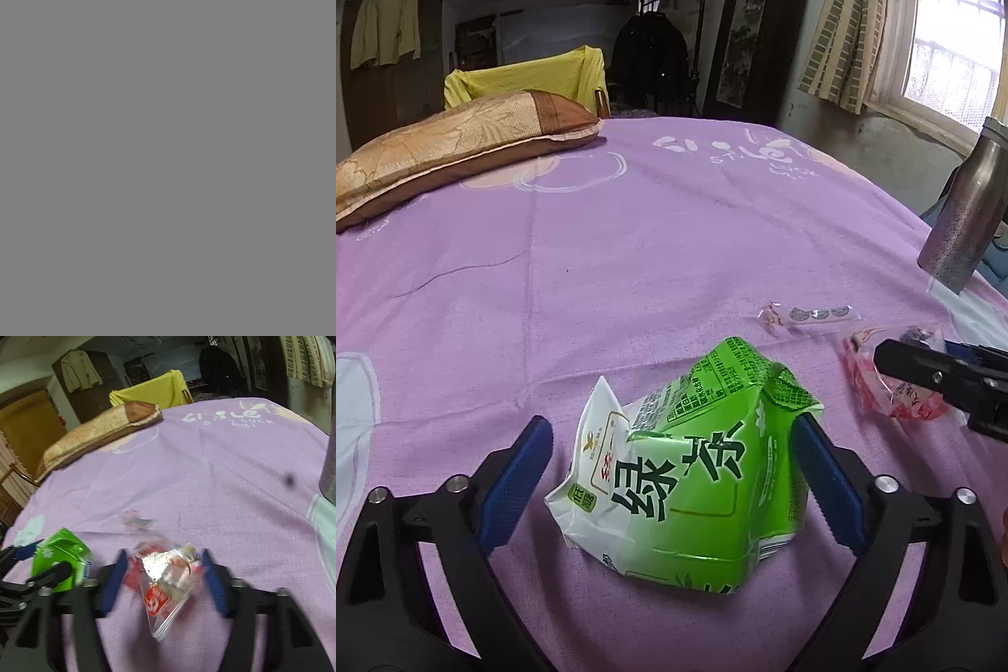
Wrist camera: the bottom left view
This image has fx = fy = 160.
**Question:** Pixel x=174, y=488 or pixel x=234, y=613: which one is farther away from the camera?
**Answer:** Pixel x=174, y=488

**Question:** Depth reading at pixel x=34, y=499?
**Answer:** About 41.9 centimetres

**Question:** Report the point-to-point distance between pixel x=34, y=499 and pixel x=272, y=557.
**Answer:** About 64.6 centimetres

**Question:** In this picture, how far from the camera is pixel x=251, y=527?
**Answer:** About 13.9 centimetres

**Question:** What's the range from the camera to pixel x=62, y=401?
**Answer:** About 166.6 centimetres

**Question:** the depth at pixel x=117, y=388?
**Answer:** About 236.1 centimetres

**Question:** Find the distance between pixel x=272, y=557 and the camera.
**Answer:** About 11.2 centimetres

